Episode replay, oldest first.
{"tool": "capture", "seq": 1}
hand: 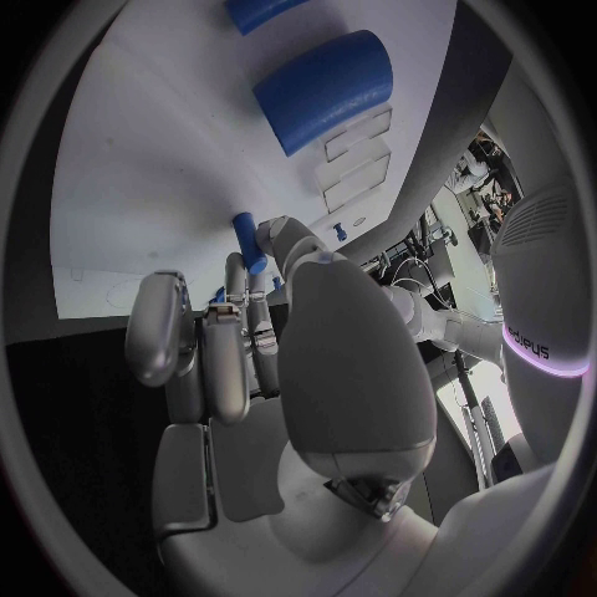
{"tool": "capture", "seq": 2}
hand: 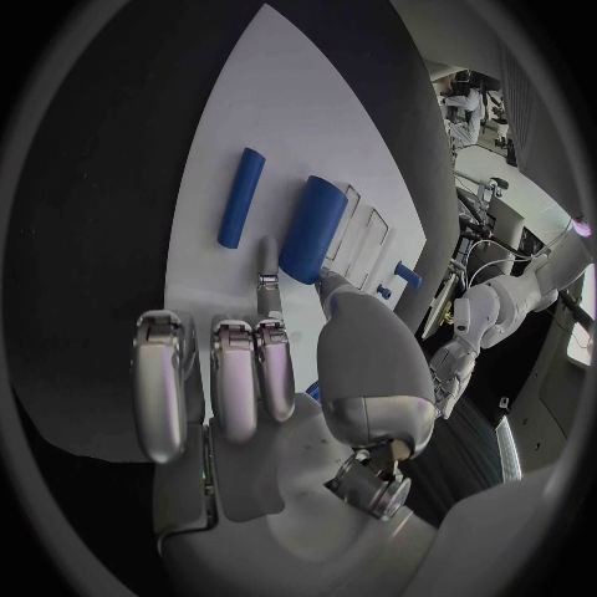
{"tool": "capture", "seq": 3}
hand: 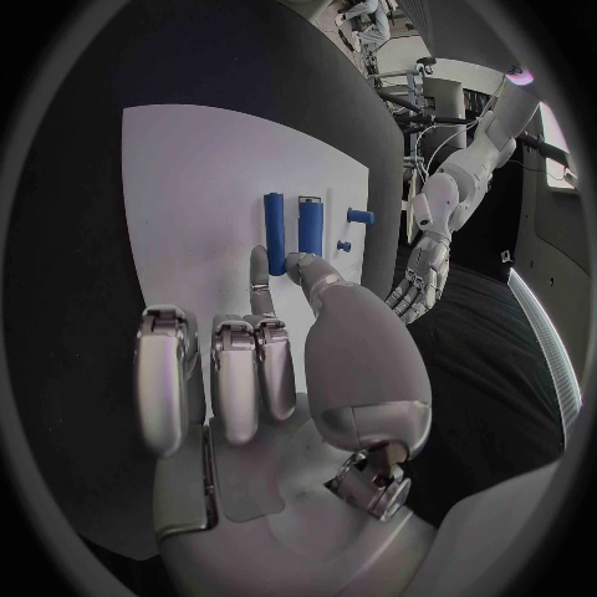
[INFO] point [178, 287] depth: 0.113 m
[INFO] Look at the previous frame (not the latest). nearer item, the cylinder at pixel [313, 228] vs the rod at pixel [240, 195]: The rod
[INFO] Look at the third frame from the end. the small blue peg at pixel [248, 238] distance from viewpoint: 0.115 m
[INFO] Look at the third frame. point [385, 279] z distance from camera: 0.577 m
